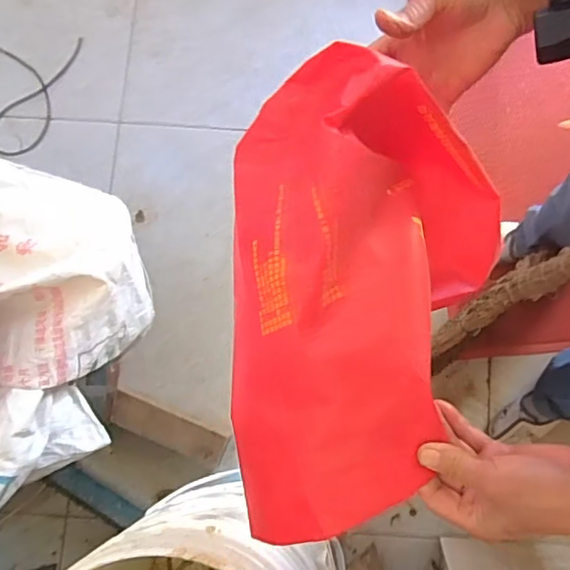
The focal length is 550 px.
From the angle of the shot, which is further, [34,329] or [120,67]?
[120,67]

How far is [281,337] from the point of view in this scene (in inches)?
14.25

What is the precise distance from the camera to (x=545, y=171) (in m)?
1.201

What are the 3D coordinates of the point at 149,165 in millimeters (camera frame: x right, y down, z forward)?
(-291, -261, 1260)

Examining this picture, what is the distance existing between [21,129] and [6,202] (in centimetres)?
69.9

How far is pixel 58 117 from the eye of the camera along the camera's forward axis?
4.320 feet

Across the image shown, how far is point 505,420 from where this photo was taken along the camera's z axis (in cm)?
102.3

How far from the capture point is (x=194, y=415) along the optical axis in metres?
1.111

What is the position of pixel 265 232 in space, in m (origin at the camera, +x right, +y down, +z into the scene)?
(-0.012, -0.037, 0.397)

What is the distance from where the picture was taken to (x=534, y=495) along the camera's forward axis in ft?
1.036

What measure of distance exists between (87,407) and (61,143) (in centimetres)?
72.3

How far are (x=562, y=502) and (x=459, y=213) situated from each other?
24.5 cm

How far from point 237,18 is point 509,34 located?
104.8cm

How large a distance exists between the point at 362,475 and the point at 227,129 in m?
1.056

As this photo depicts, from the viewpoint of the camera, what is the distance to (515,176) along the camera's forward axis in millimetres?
1209

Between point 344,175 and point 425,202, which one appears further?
point 425,202

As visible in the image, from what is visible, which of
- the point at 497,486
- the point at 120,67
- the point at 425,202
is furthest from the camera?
the point at 120,67

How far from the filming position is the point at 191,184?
4.094ft

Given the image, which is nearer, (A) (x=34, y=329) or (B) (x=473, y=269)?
(B) (x=473, y=269)

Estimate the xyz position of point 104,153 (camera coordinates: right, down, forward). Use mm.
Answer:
(-392, -291, 1282)

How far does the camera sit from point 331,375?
0.353m

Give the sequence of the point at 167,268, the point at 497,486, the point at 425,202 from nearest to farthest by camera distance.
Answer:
the point at 497,486
the point at 425,202
the point at 167,268

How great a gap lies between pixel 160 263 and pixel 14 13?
2.374 ft
